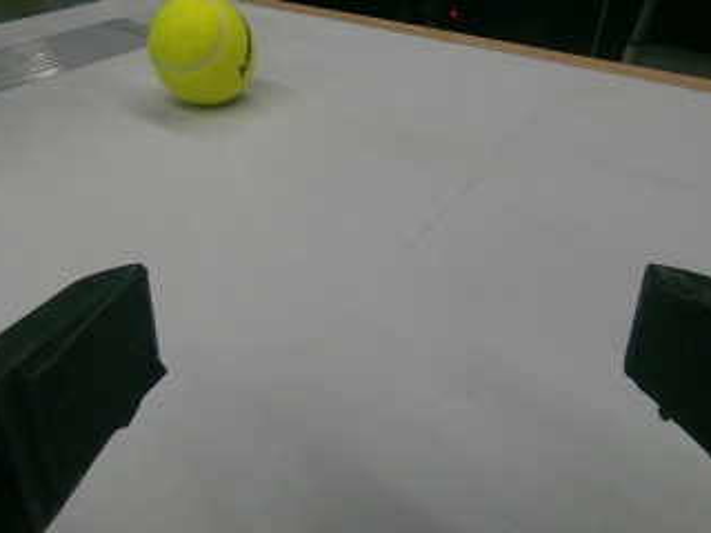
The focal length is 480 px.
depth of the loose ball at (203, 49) 0.279m.
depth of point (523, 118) 0.308m.
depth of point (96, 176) 0.252m.
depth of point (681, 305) 0.079m.
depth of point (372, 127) 0.296m.
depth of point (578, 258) 0.205m.
